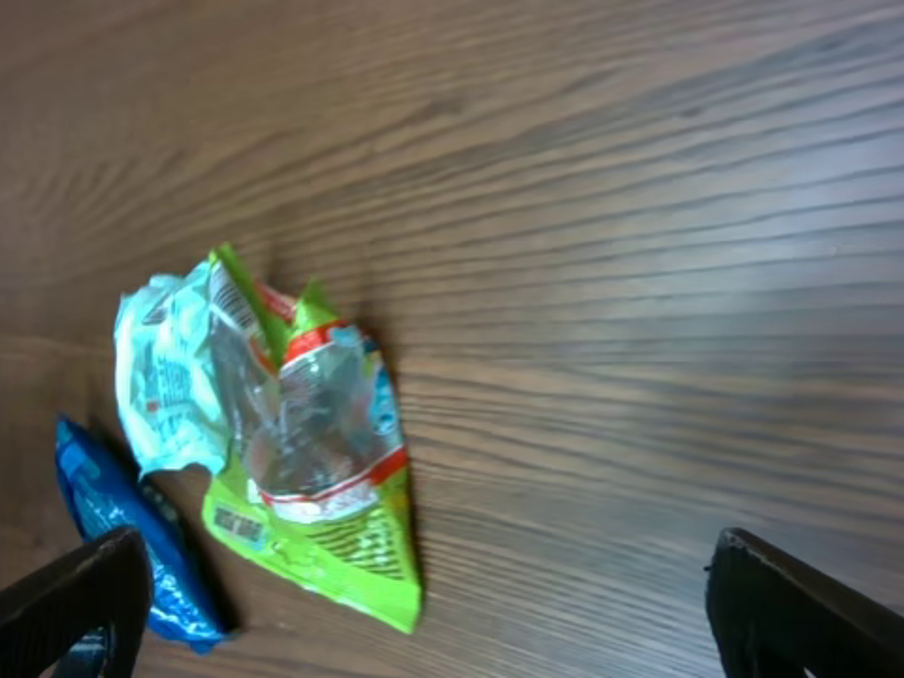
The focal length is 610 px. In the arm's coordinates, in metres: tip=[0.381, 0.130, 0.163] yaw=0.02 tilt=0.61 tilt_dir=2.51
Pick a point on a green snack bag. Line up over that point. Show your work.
Green snack bag: at (307, 498)
Where the gripper would land: (638, 397)
Error right in the image ≈ -0.132 m
Error up in the image ≈ -0.051 m
Image right, in the arm's axes = (cos(yaw), sin(yaw)) = (cos(0.02), sin(0.02)) = (1.000, 0.020)
Image up, in the arm's axes = (-sin(yaw), cos(yaw)) = (-0.020, 1.000)
Move = error right · image right + error up · image up = -0.132 · (1.000, 0.020) + (-0.051) · (-0.020, 1.000) = (-0.131, -0.054) m
Target = tip + move = (0.381, 0.130) + (-0.131, -0.054) = (0.250, 0.076) m
Distance to move = √((-0.131)² + (-0.054)²) = 0.142 m
Lined up already (within 0.02 m)? 0.142 ≥ 0.02, so no
